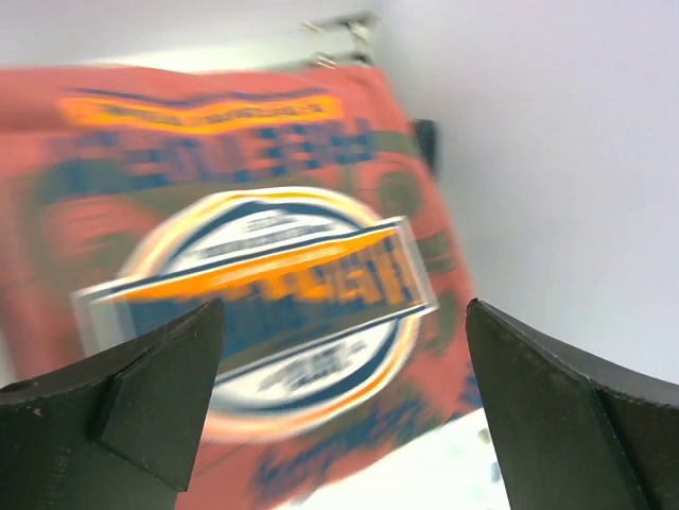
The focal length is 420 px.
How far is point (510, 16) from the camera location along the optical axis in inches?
9.69

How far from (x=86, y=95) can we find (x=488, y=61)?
23.0cm

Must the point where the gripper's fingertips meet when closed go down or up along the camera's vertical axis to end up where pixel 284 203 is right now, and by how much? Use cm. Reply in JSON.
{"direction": "up", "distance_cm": 4.9}

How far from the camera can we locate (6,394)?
66 mm

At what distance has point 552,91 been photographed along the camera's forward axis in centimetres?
24.2

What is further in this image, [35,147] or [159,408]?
[35,147]

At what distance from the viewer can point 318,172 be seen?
23.7cm

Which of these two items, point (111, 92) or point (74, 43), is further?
point (74, 43)

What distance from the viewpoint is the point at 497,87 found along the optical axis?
0.27m

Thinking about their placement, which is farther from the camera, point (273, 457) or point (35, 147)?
point (273, 457)

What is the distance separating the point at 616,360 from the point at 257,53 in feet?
1.01

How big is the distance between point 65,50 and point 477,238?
28.6cm

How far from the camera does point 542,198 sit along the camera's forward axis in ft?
0.89

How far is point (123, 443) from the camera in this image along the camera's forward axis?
3.25 inches

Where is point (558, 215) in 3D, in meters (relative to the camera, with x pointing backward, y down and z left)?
(-0.266, -0.030, -0.135)

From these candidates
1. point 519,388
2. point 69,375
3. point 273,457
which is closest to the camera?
point 69,375

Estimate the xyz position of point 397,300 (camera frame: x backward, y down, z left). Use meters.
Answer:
(-0.254, 0.023, -0.030)

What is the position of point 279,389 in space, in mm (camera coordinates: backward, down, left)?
(-210, 64, 35)

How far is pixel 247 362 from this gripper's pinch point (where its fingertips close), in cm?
8.1

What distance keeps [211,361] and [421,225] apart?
0.580 feet

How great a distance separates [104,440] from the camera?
0.08 m

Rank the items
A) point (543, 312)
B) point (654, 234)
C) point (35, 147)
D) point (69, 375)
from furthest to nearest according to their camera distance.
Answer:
point (543, 312) > point (654, 234) > point (35, 147) > point (69, 375)

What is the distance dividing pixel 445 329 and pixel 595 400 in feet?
0.64

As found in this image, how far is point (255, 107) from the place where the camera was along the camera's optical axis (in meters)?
0.22

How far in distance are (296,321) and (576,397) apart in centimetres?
15.8

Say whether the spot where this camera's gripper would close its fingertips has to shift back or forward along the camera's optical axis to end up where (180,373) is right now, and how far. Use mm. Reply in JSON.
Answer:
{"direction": "back", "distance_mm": 39}

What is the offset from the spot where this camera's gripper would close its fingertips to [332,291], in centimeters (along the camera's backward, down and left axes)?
(-8.3, -0.1, 0.7)
